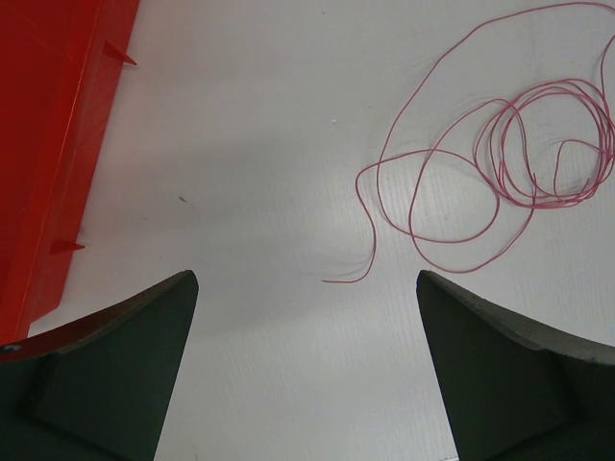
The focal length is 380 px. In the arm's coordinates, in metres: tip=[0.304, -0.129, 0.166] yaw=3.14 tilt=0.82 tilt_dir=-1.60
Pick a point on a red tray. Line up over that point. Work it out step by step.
Red tray: at (73, 85)
Going straight down, the gripper lands at: (293, 250)
Error right in the picture ≈ -0.126 m
Error up in the picture ≈ 0.104 m
Picture right, in the arm's axes = (cos(yaw), sin(yaw)) = (cos(3.14), sin(3.14)) = (-1.000, 0.002)
Picture up, in the arm's axes = (-sin(yaw), cos(yaw)) = (-0.002, -1.000)
Move = error right × picture right + error up × picture up = -0.126 × (-1.000, 0.002) + 0.104 × (-0.002, -1.000) = (0.126, -0.104) m
Goal = tip + move = (0.304, -0.129) + (0.126, -0.104) = (0.430, -0.233) m
Distance to move = √(0.126² + (-0.104)²) = 0.163 m
Already lined up (within 0.02 m)? 0.163 ≥ 0.02, so no
